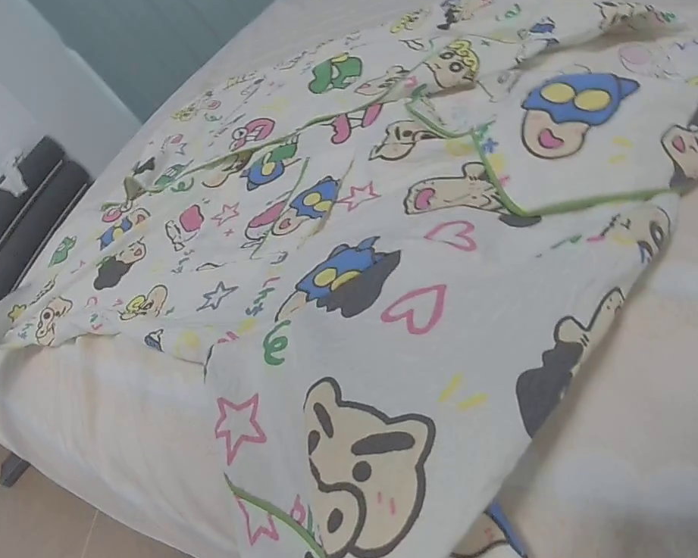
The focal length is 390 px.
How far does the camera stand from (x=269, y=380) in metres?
0.126

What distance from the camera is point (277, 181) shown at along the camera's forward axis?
264 millimetres

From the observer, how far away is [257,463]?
11.4cm

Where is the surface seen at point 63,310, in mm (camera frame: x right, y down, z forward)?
(-260, 15, 312)

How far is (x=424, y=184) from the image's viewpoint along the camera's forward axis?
7.35 inches

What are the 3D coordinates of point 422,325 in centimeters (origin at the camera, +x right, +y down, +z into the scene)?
(2.2, 1.3, 11.4)

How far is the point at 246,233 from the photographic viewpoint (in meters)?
0.236

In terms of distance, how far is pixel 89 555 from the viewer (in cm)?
65.1

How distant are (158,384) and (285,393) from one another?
0.403 feet

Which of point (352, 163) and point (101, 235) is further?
point (101, 235)

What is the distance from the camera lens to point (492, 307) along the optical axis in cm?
11.1

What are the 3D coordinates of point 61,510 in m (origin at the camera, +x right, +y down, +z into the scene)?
(-0.800, 0.575, 0.784)

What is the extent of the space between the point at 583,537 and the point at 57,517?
1.235 meters

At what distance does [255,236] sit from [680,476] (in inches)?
8.79

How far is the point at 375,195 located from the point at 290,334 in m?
0.095

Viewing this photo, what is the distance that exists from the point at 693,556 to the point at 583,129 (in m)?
0.166

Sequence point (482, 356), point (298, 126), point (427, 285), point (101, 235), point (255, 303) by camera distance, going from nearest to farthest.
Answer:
point (482, 356)
point (427, 285)
point (255, 303)
point (298, 126)
point (101, 235)

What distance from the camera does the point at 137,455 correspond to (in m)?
0.187

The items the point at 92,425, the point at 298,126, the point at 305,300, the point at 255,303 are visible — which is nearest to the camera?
the point at 305,300

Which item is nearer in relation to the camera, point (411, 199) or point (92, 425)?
point (411, 199)

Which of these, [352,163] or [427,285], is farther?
[352,163]

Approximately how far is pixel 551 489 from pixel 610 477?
0.061 feet

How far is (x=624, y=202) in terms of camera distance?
14.2 cm
